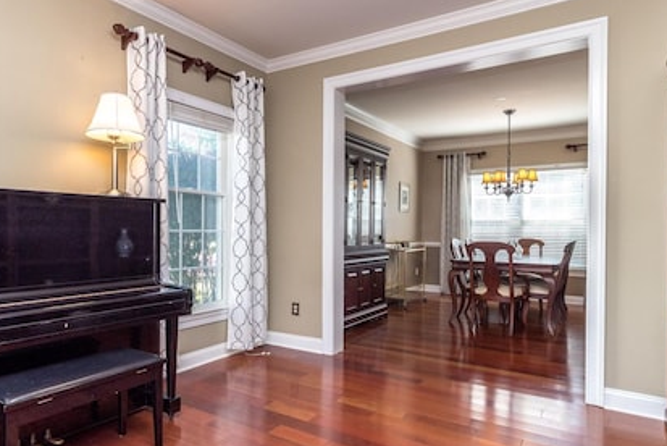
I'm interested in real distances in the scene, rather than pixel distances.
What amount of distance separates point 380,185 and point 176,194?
10.2 ft

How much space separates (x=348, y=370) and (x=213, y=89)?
2.39 m

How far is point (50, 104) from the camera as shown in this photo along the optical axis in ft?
7.82

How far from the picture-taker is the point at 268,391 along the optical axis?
2913mm

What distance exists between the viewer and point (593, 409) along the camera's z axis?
2931mm

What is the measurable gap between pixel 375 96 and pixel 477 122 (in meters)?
2.06

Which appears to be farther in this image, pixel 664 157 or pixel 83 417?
pixel 664 157

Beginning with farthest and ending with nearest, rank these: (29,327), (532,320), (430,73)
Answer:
(532,320), (430,73), (29,327)

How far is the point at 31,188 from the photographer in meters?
2.27

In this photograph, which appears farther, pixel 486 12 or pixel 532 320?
pixel 532 320

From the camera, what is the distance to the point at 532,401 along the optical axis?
9.91 ft

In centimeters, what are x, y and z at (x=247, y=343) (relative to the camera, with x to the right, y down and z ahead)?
(-72, 99, 374)

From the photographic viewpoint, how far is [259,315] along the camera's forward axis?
3.89 m

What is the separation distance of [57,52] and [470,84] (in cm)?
397

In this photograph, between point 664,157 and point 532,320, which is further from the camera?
point 532,320

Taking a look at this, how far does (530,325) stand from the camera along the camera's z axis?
17.7 ft

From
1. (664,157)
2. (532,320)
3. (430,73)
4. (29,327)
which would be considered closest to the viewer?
(29,327)

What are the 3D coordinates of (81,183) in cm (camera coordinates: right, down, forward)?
(-148, -23, 254)

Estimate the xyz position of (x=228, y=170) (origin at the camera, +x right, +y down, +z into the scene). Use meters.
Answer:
(-0.88, -0.43, 3.75)

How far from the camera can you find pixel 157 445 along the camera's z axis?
2069 millimetres

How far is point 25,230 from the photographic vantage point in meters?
1.95

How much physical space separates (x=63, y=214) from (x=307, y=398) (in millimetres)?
1770

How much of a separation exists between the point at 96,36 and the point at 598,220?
126 inches
